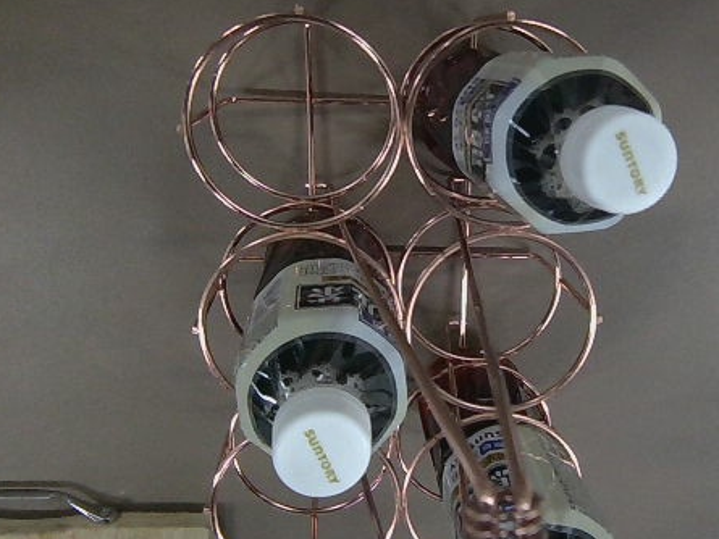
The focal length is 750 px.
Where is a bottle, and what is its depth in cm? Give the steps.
Location: (320, 368)
Endpoints: (236, 367), (403, 367)
Size in the image = 403 - 236 = 167 px
Actual size: about 6.1 cm
Distance from the camera = focal length * actual size / size in the image = 750 * 6.1 / 167 = 27.4 cm
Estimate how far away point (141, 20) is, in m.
0.387
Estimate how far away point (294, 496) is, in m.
0.484
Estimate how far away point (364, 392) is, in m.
0.267
